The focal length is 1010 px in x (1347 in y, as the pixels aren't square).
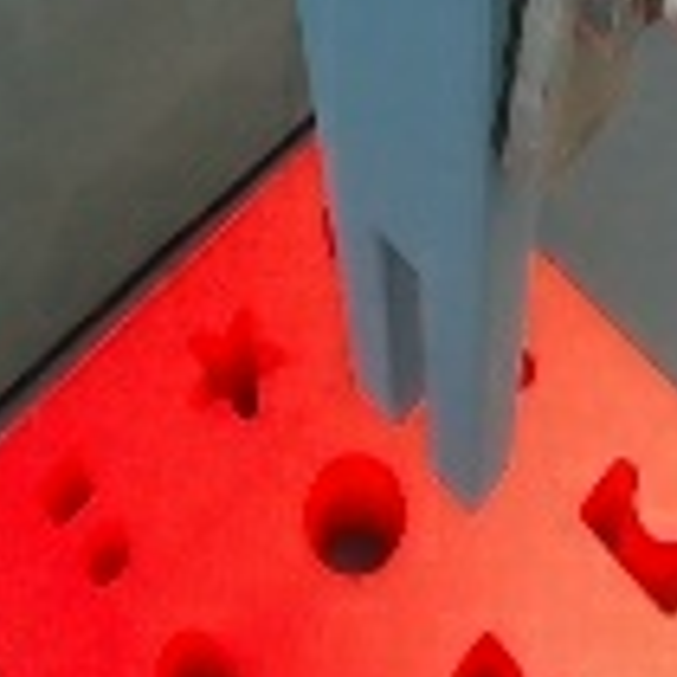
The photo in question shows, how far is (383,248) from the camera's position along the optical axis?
18.6cm

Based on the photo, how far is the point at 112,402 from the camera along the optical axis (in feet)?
1.256

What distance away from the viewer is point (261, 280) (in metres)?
0.402

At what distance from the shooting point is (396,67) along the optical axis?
141 millimetres

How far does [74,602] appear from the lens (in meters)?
0.352

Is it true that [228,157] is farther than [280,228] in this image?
Yes

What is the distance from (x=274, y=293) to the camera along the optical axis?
399 mm

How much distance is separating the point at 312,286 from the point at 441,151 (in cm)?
25.7

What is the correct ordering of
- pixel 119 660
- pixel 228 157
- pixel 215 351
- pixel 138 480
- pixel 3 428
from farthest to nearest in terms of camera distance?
pixel 228 157 > pixel 3 428 > pixel 215 351 > pixel 138 480 > pixel 119 660

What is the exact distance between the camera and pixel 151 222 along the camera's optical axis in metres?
0.464

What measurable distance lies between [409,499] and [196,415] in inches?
3.24

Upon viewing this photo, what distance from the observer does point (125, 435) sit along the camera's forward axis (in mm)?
377

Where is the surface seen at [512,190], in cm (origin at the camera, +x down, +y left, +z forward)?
(-1.7, -2.6, 14.8)

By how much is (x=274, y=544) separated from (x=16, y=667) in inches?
3.52

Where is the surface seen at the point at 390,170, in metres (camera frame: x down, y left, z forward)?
(-0.020, -0.008, 0.161)

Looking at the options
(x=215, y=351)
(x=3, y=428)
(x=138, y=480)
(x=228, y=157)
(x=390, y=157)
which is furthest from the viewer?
(x=228, y=157)

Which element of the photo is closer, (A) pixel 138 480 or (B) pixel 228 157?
(A) pixel 138 480

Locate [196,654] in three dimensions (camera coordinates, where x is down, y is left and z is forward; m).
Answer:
(0.080, 0.048, 0.356)

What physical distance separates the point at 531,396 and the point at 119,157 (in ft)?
0.660

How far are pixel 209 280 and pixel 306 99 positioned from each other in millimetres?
123

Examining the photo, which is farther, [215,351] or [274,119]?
[274,119]

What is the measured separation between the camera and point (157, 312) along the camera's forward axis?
1.305 feet

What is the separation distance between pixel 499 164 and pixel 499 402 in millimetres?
66
